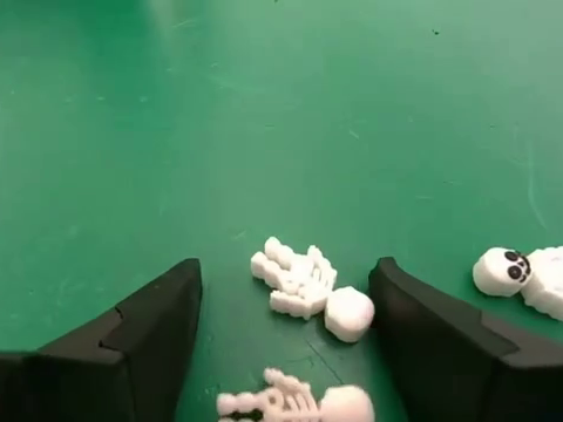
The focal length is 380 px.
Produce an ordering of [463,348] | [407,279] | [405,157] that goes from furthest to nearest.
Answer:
[405,157], [407,279], [463,348]

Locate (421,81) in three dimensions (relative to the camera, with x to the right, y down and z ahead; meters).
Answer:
(0.055, -0.051, 0.156)

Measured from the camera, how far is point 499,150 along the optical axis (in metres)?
0.139

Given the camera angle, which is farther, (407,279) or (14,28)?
(14,28)

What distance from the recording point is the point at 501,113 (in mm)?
149

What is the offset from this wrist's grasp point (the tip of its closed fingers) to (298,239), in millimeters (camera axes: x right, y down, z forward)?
(4, -10, 6)

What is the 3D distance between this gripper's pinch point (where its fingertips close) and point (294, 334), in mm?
16

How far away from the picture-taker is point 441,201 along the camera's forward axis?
126mm

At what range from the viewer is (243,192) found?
12.3cm

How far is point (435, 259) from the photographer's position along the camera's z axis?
0.378ft

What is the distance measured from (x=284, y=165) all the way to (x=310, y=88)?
40 mm

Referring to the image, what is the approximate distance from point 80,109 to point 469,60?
15.8 centimetres

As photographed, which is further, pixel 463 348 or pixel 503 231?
pixel 503 231

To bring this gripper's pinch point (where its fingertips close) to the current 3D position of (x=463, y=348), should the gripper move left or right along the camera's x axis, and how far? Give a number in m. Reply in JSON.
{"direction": "right", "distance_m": 0.030}

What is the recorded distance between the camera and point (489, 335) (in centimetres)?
6.7

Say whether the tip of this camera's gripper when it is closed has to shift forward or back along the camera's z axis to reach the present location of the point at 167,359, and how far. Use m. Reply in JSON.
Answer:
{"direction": "back", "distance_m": 0.035}

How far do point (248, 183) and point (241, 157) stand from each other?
0.037ft

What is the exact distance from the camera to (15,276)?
10.3 cm

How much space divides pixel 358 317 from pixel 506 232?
5.8cm

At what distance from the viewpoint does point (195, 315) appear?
0.309 feet

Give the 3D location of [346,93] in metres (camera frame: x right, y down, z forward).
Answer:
(0.025, -0.046, 0.150)

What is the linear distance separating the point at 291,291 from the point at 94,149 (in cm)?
8.5

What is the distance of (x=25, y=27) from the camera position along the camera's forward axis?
0.162m

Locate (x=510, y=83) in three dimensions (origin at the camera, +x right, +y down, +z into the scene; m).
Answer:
(0.090, -0.050, 0.158)

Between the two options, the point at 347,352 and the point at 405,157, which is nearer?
the point at 347,352

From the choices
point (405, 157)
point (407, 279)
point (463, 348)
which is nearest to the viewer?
point (463, 348)

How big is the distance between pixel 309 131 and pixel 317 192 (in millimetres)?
27
